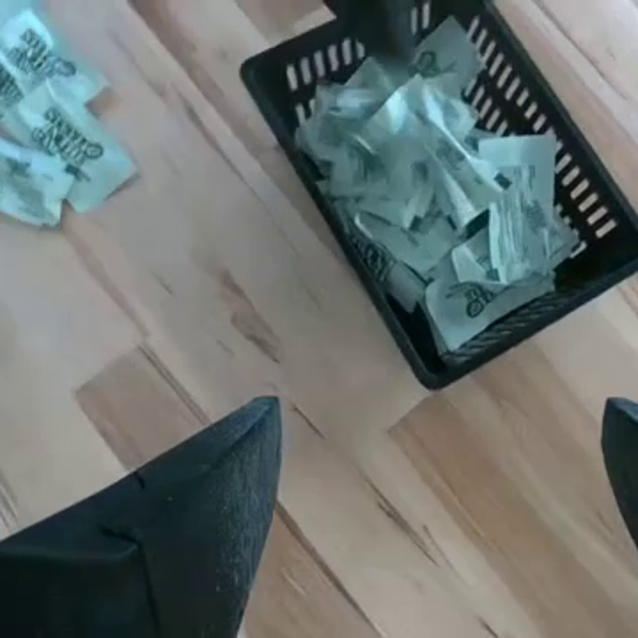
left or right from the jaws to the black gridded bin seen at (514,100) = Right.
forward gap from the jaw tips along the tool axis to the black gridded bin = 18.2 centimetres.
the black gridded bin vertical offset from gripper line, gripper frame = Up 5.7 centimetres.
